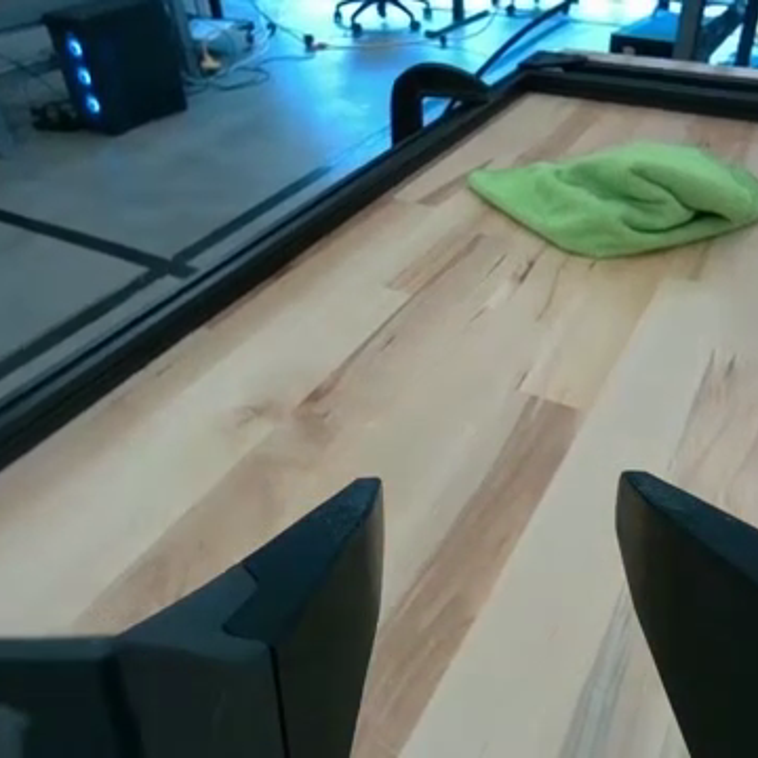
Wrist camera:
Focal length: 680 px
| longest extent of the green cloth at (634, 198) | 0.17 metres |
